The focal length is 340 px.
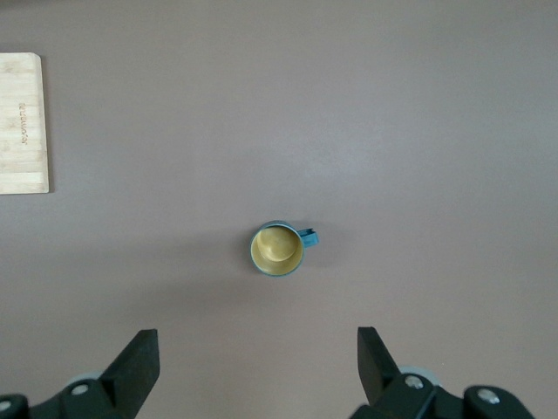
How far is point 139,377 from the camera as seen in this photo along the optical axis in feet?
0.423

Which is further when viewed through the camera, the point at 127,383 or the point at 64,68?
the point at 64,68

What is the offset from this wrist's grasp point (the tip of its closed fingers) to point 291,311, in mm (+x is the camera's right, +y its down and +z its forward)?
(30, 122, 449)

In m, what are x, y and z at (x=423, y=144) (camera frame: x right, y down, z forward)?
(0.251, -0.117, 0.595)

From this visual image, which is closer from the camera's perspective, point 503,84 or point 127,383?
point 127,383

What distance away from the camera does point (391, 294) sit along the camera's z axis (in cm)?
61.0

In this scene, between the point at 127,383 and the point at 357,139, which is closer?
the point at 127,383

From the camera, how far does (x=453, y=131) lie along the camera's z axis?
594mm

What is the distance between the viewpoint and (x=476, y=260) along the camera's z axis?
23.87 inches

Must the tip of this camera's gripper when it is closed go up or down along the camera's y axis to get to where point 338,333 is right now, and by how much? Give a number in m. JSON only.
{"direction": "down", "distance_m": 0.165}

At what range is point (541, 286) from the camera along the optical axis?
608 mm

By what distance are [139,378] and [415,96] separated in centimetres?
60.6

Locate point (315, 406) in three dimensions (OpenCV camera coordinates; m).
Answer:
(0.063, 0.363, 0.623)

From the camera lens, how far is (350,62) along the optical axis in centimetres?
58.7

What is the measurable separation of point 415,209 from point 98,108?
59.0 centimetres

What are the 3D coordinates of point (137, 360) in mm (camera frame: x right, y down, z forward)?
(-54, 57, 126)

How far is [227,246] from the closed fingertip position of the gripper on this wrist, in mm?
450

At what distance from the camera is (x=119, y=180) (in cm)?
59.9

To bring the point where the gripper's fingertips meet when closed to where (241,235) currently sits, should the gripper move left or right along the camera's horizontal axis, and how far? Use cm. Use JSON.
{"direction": "left", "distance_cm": 6.1}

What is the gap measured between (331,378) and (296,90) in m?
0.525

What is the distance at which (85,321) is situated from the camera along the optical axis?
2.014 feet

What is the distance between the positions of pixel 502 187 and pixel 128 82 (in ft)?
2.264

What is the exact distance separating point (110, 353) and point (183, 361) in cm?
13.6

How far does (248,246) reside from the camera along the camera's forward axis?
0.606m

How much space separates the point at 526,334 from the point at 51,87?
963 millimetres
